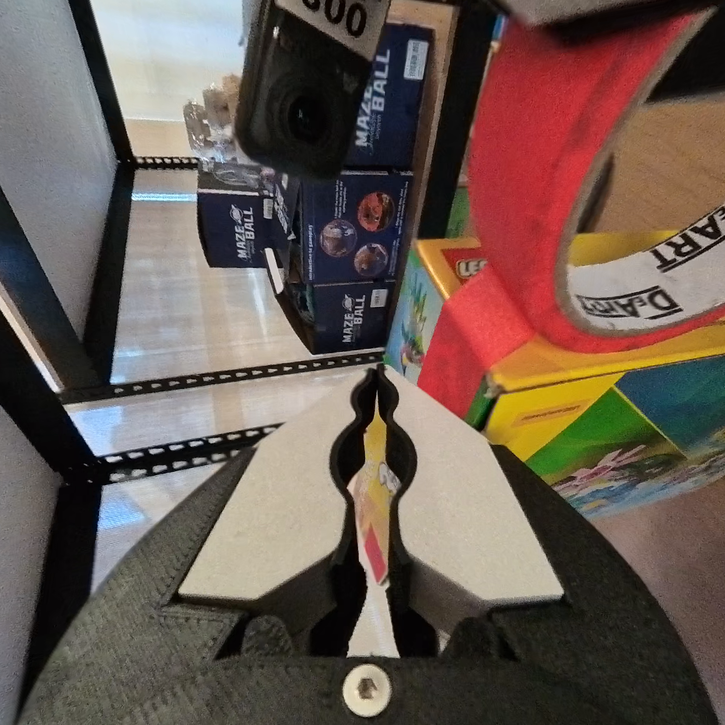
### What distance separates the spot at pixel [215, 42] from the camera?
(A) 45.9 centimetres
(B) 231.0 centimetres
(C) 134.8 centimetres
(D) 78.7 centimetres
(B) 231.0 centimetres

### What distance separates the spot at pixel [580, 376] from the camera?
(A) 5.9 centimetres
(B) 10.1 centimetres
(B) 10.1 centimetres

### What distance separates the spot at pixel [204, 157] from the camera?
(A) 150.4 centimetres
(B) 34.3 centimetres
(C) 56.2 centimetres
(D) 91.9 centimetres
(A) 150.4 centimetres

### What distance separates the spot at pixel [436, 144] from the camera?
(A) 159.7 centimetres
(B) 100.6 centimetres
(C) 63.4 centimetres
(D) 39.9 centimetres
(C) 63.4 centimetres

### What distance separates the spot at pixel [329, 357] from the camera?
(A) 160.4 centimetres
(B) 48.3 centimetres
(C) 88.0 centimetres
(C) 88.0 centimetres

